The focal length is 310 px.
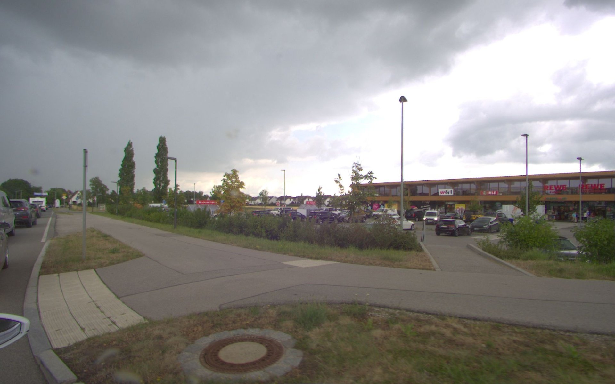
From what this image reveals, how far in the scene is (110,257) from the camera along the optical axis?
26.2ft

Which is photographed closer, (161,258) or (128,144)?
(161,258)

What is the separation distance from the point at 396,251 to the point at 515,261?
3.12m

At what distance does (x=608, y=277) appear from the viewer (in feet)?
20.6

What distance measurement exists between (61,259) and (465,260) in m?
10.5

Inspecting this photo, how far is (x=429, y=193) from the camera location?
77422 mm

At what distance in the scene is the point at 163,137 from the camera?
76140mm

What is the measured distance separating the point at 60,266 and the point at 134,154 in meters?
74.2

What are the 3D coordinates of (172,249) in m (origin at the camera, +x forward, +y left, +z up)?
(9.60, 4.14, -1.53)

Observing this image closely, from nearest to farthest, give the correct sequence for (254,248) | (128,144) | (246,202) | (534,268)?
(534,268) → (254,248) → (246,202) → (128,144)

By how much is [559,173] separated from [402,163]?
55118 millimetres

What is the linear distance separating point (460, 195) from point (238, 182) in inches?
2050

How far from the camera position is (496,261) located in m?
8.69

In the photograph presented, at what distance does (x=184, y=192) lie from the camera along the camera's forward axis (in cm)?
3674

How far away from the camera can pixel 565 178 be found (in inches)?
2252

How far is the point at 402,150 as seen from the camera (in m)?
17.4

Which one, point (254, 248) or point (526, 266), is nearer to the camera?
point (526, 266)

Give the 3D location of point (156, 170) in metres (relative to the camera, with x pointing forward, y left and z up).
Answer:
(75.24, 36.25, 6.31)

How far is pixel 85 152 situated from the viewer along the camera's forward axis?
7.60 metres

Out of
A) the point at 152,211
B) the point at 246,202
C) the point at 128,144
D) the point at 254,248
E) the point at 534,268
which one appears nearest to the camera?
the point at 534,268

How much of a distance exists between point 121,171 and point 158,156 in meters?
8.87

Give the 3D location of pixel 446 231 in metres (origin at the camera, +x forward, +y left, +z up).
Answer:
(26.69, -11.80, -2.73)

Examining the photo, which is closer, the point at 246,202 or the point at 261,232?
the point at 261,232
